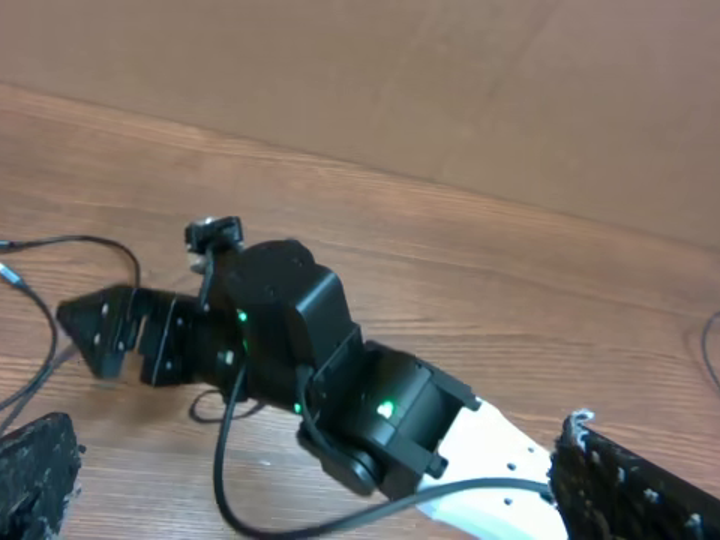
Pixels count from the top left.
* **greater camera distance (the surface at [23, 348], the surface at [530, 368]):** The surface at [530, 368]
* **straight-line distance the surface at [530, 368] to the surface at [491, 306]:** 10 centimeters
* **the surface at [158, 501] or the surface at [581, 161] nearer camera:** The surface at [158, 501]
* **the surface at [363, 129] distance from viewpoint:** 72 centimeters
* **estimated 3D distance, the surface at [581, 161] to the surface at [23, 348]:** 81 centimeters
